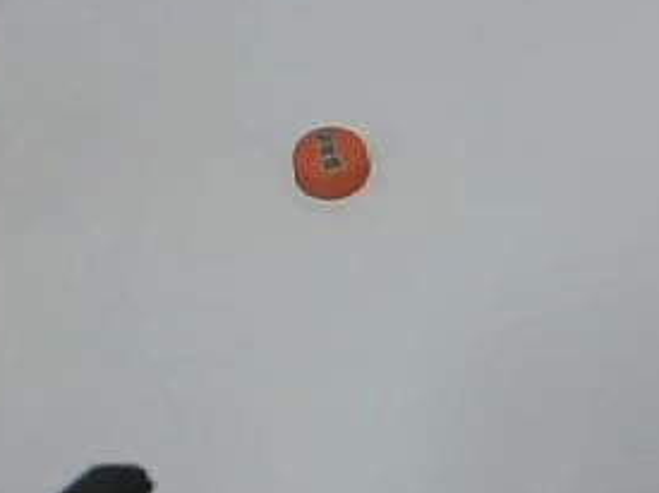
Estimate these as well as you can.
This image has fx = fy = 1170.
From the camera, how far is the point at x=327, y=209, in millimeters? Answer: 462
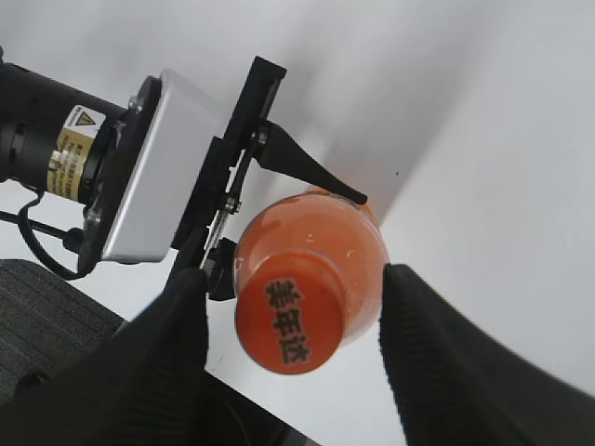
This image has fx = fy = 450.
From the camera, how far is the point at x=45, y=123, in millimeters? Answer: 223
